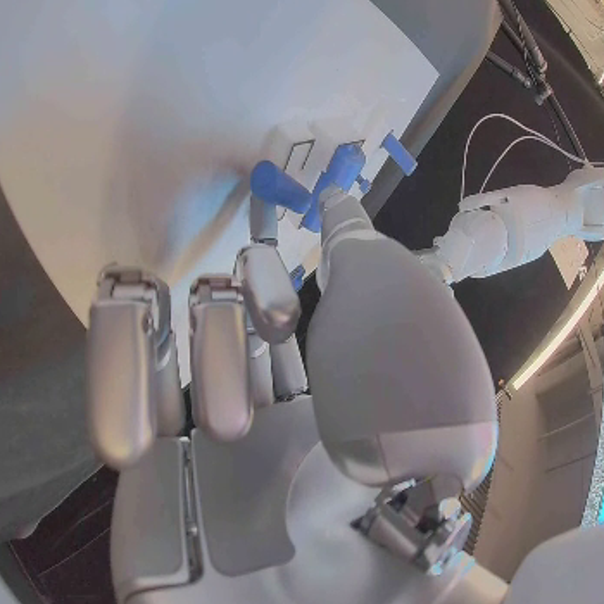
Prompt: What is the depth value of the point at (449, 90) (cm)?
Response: In camera coordinates, the point at (449, 90) has a depth of 31.5 cm.

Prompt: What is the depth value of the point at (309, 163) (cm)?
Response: In camera coordinates, the point at (309, 163) has a depth of 12.3 cm.

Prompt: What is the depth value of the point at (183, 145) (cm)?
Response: In camera coordinates, the point at (183, 145) has a depth of 7.0 cm.

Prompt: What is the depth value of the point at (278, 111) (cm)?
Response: In camera coordinates, the point at (278, 111) has a depth of 9.1 cm.

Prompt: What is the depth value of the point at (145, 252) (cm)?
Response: In camera coordinates, the point at (145, 252) has a depth of 9.2 cm.

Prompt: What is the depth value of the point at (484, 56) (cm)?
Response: In camera coordinates, the point at (484, 56) has a depth of 32.2 cm.

